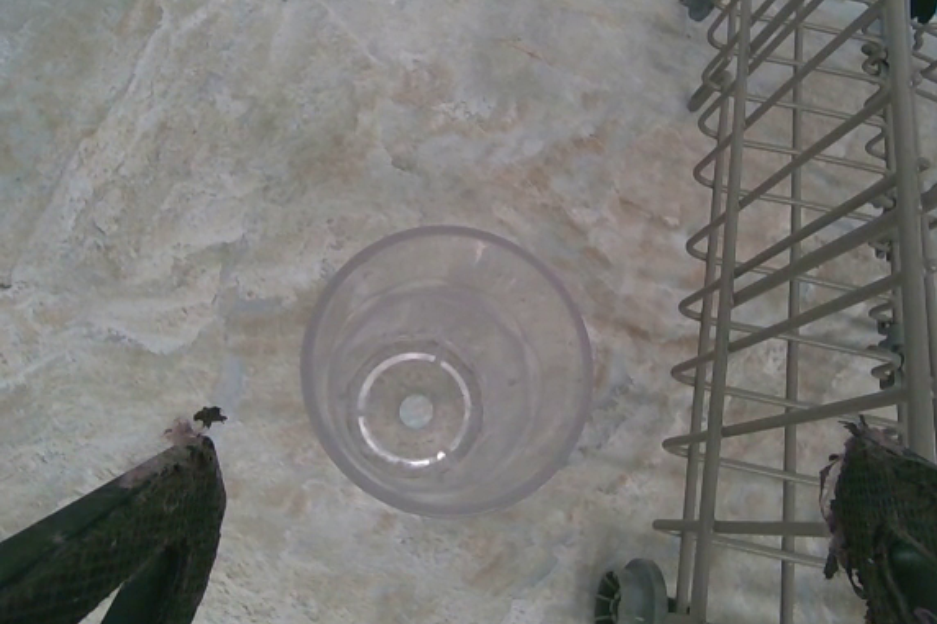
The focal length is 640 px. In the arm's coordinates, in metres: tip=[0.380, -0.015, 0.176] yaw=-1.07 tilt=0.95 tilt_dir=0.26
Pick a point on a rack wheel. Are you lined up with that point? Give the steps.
Rack wheel: at (631, 605)
Where the gripper would land, going straight down: (393, 515)
Gap right in the picture ≈ 0.082 m
Gap up in the picture ≈ -0.031 m
Picture right, in the arm's axes = (cos(yaw), sin(yaw)) = (cos(-1.07), sin(-1.07)) = (0.480, -0.877)
Picture up, in the arm's axes = (-sin(yaw), cos(yaw)) = (0.877, 0.480)
Move = gap right · picture right + gap up · picture up = 0.082 · (0.480, -0.877) + (-0.031) · (0.877, 0.480) = (0.012, -0.087) m
New position = tip + move = (0.380, -0.015) + (0.012, -0.087) = (0.392, -0.102) m
Distance to move = √(0.012² + (-0.087)²) = 0.088 m
Lined up (within 0.02 m)? 0.088 ≥ 0.02, so no
